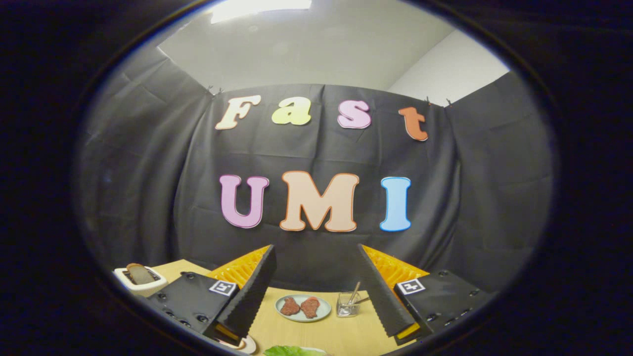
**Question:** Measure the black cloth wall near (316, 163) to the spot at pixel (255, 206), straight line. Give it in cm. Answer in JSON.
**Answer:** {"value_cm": 36.4}

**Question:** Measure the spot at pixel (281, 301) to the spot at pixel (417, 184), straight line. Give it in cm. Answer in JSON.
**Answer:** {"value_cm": 84.0}

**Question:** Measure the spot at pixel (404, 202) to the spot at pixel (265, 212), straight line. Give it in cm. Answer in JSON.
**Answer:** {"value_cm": 64.1}

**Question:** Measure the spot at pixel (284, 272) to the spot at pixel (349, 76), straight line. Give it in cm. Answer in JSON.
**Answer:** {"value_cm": 226.6}

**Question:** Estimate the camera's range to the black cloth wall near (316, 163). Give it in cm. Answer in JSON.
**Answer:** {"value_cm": 72.1}

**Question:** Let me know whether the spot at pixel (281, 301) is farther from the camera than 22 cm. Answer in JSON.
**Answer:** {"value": true}

